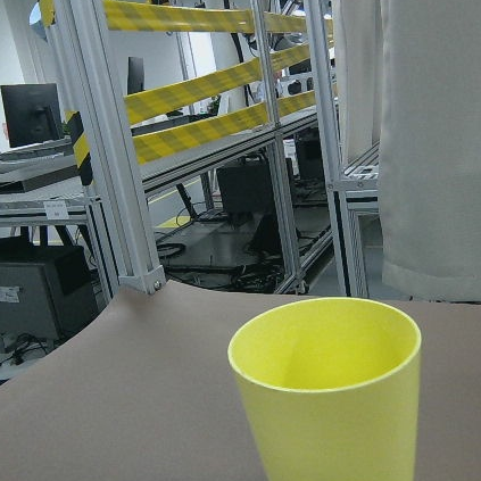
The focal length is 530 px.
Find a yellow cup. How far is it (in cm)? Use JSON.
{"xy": [328, 367], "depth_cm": 25.5}
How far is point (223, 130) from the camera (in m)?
2.016
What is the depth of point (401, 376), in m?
0.188
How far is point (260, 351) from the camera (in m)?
0.241
